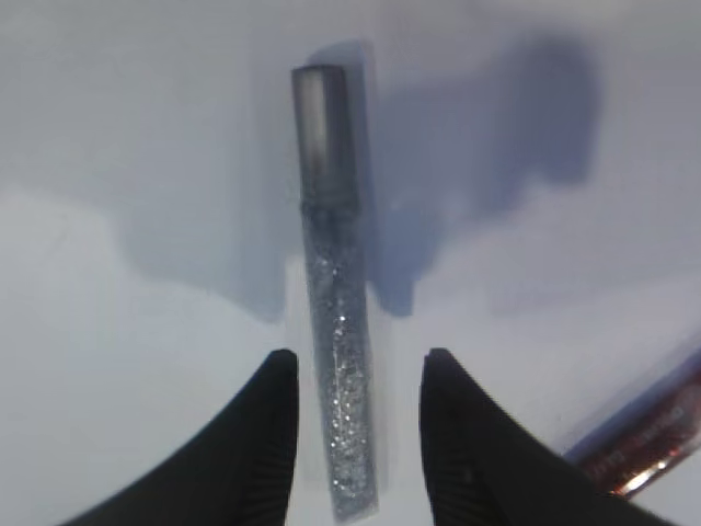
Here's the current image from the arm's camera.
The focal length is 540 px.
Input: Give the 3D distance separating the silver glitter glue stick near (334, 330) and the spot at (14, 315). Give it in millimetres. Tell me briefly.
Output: ~84 millimeters
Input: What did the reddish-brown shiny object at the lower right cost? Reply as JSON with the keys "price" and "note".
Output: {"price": null, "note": "The price can't be told from the photo."}
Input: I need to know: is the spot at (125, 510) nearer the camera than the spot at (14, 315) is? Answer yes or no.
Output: Yes.
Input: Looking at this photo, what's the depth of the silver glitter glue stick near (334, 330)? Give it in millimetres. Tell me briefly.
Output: 139 millimeters, roughly.
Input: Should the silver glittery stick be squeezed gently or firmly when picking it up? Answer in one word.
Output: Gently
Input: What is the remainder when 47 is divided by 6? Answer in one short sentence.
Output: The remainder is 5.
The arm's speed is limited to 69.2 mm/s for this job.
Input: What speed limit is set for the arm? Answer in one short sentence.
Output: The arm's speed limit is 69.2 mm/s.
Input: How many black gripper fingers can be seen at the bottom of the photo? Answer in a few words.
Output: Two black fingers
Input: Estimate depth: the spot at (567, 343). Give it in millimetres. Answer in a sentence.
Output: Its depth is about 151 millimeters.
